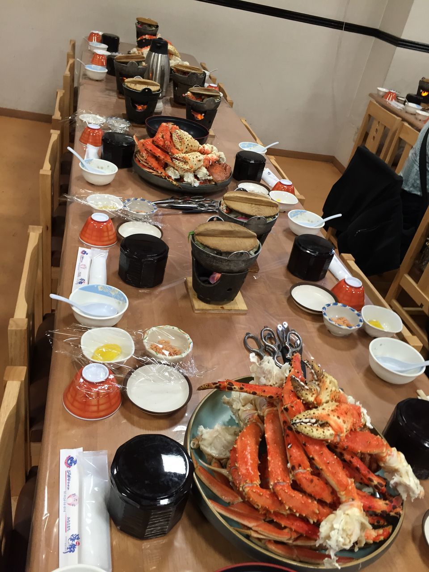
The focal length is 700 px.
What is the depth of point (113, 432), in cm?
125.6
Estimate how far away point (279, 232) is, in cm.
202.8
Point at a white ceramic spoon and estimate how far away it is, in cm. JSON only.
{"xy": [90, 307], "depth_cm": 148.7}
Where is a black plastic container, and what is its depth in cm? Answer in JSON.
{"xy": [149, 485], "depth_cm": 108.7}
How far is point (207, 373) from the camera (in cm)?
141.2
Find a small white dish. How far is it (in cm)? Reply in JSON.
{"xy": [157, 389], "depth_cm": 134.5}
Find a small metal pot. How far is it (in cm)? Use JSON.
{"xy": [224, 261], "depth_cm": 148.8}
